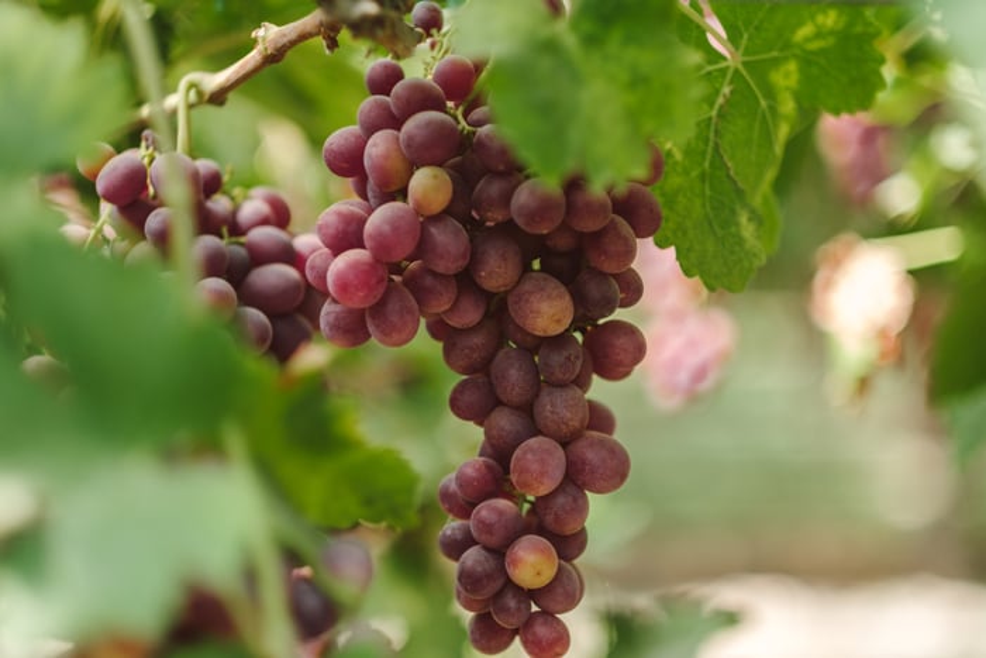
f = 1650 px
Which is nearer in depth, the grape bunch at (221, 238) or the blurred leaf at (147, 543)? blurred leaf
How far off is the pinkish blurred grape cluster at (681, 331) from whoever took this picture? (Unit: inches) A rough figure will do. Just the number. 45
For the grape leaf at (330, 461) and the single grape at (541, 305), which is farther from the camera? single grape
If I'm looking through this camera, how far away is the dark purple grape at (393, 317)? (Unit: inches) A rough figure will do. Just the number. 22
